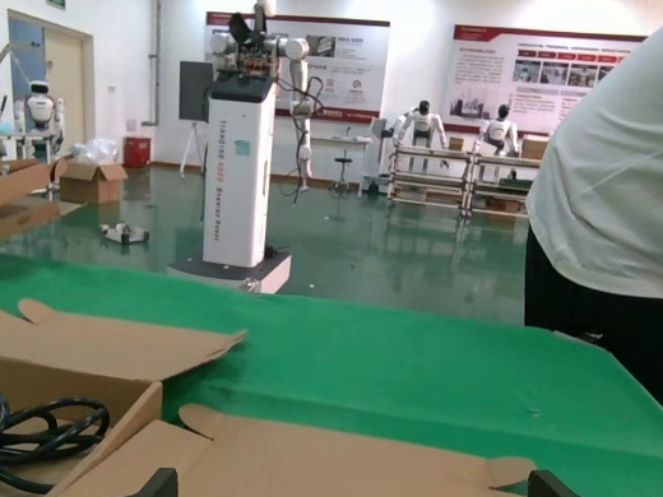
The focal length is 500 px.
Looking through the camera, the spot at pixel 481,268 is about 4.365 m away.
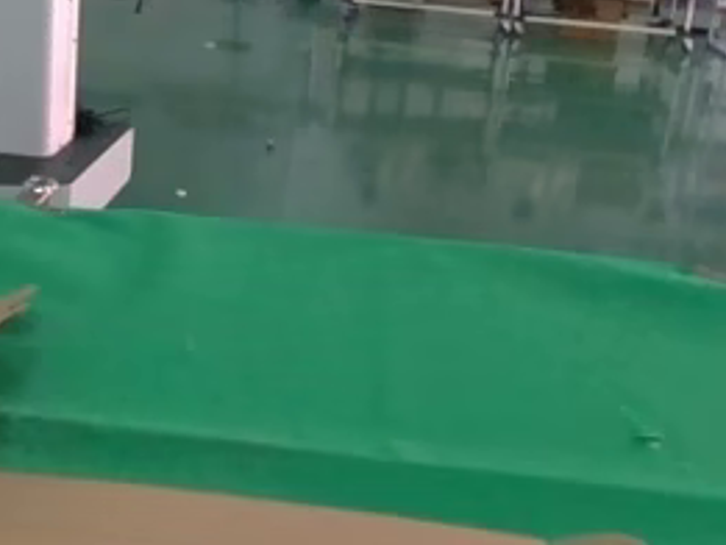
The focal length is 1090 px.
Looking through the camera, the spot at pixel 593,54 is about 6.088 m away.
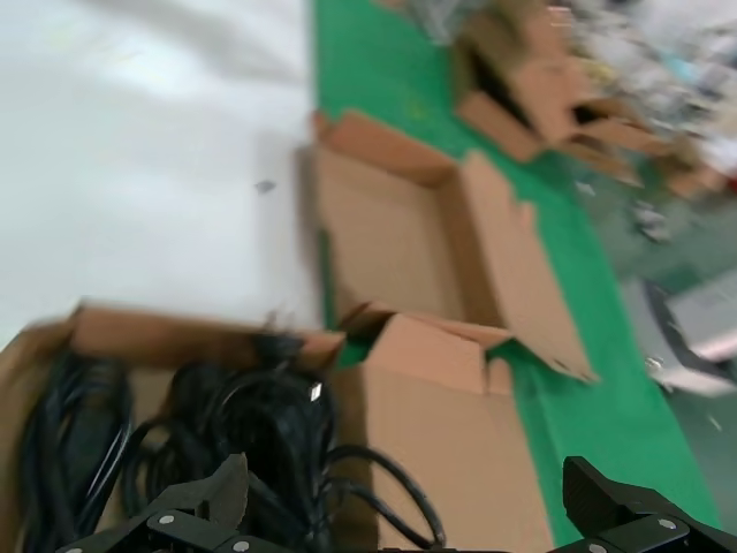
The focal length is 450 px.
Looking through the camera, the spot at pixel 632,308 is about 2.253 m away.
